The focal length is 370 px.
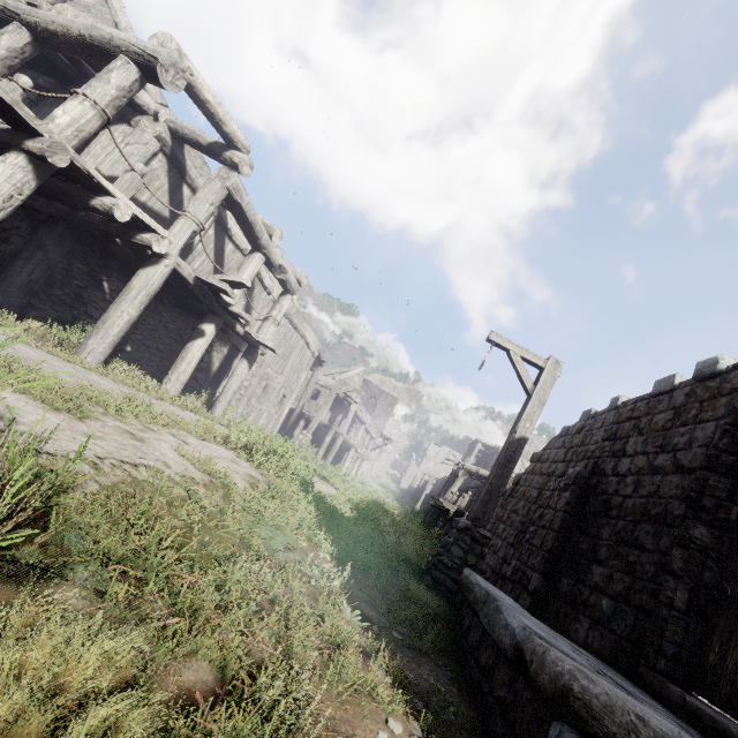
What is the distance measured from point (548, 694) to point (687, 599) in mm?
3900

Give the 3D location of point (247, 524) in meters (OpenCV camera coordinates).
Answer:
(-1.13, 1.44, 3.42)

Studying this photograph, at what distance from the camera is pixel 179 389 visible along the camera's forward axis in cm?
864

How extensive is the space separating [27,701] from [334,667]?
66.9 inches

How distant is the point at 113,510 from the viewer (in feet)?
6.88

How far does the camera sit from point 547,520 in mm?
8055

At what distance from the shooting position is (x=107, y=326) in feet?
21.1

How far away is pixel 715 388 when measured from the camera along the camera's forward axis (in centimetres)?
573

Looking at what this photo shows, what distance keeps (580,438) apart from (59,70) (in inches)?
592

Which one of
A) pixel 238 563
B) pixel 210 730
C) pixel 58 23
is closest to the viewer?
pixel 210 730

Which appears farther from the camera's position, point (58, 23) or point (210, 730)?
point (58, 23)

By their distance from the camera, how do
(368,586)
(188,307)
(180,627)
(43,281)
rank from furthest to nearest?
(188,307) → (43,281) → (368,586) → (180,627)

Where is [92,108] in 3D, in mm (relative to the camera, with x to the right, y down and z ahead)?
(-3847, -3623, 5141)

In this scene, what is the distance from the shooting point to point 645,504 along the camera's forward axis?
19.6ft

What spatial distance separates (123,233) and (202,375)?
7.02 meters

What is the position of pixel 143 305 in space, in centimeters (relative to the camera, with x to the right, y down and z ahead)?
(-415, -118, 679)

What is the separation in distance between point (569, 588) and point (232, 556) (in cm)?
638

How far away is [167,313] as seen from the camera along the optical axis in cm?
1052

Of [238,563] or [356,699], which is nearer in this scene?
[356,699]

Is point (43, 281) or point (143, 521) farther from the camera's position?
point (43, 281)

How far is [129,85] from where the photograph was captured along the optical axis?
5.45 metres

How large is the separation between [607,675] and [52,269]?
10448 mm

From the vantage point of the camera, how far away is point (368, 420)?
3162cm
